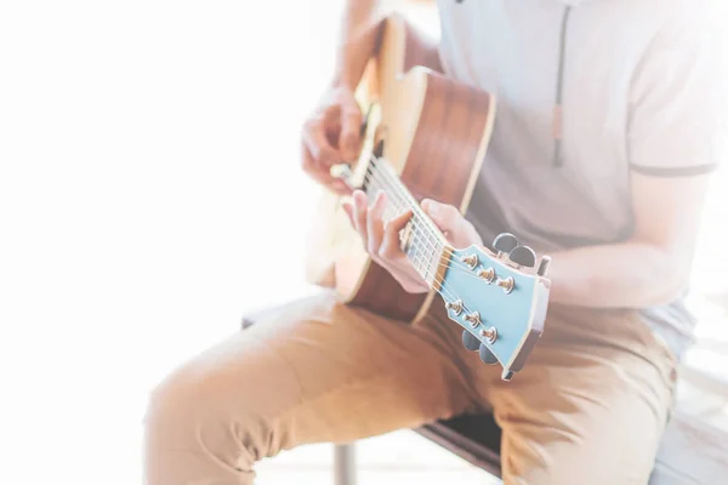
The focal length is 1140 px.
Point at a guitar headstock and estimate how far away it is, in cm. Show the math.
Position in the image: (498, 300)
Opposite edges: (484, 247), (512, 375)
Apparent size = sqrt((512 - 484)**2 + (375 - 247)**2) = 131 px
True size ~ 10.6 cm
Distance = focal length * true size / apparent size = 1140 * 10.6 / 131 = 92.2 cm
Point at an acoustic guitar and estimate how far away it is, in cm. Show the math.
Position in the image: (445, 171)
Opposite edges: (380, 26), (504, 378)
Apparent size = sqrt((504 - 380)**2 + (378 - 26)**2) = 373 px
True size ~ 37.5 cm
Distance = focal length * true size / apparent size = 1140 * 37.5 / 373 = 114.6 cm
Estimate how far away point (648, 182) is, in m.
1.045
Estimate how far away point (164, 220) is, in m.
1.576
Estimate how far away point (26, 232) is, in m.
1.534
